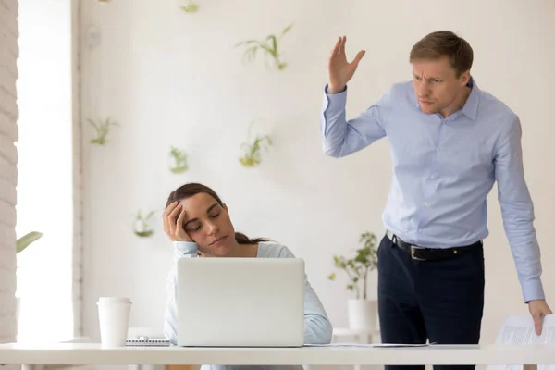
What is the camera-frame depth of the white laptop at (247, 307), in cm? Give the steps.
Edges: (175, 298), (304, 298)
Physical size parallel to the image plane: about 22.5 cm
Size in pixels = 304 - 175 = 129 px
Focal length: about 1420 px
Depth = focal length * physical size / size in pixels = 1420 * 22.5 / 129 = 247.7 cm
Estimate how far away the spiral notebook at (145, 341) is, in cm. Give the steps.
Edges: (125, 341), (170, 341)
Physical size parallel to the image plane: about 8.3 cm
Size in pixels = 170 - 125 = 45 px
Depth = focal length * physical size / size in pixels = 1420 * 8.3 / 45 = 261.9 cm
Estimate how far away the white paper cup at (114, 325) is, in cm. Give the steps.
Edges: (114, 297), (114, 347)
Physical size parallel to the image plane: about 9.2 cm
Size in pixels = 347 - 297 = 50 px
Depth = focal length * physical size / size in pixels = 1420 * 9.2 / 50 = 261.3 cm
